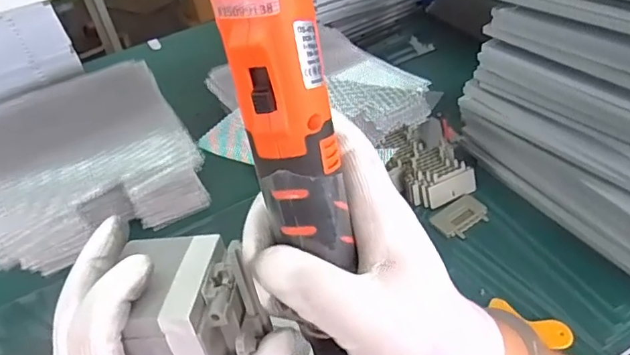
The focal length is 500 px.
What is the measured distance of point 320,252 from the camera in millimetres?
216

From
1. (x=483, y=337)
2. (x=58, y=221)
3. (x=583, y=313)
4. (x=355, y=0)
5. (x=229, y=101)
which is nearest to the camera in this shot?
(x=483, y=337)

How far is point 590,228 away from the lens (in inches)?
26.55

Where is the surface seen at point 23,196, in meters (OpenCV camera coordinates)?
(-0.390, 0.026, 0.670)

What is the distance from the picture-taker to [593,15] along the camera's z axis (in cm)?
55.5

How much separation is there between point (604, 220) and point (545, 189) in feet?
0.30

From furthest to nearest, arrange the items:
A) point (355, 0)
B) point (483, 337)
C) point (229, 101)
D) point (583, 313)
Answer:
1. point (355, 0)
2. point (229, 101)
3. point (583, 313)
4. point (483, 337)

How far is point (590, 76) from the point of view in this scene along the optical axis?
58.5 cm

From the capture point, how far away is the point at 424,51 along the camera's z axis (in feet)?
4.27

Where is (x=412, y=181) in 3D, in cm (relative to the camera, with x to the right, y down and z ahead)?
(15.2, 0.7, 78.9)

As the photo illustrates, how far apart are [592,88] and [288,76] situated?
536 mm

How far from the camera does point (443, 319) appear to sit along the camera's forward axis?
24.1cm

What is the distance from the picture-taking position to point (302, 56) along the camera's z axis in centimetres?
17.6

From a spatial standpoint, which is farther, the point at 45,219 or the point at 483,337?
the point at 45,219

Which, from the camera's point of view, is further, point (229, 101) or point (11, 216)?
point (229, 101)

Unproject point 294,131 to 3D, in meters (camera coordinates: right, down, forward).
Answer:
(-0.007, -0.017, 0.184)

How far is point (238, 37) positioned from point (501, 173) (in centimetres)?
70.1

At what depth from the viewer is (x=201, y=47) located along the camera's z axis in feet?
3.78

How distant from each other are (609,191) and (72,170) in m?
0.70

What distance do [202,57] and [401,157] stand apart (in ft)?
1.91

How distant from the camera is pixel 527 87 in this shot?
25.82 inches

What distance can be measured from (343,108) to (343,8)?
0.39 metres

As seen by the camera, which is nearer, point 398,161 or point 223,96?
point 398,161
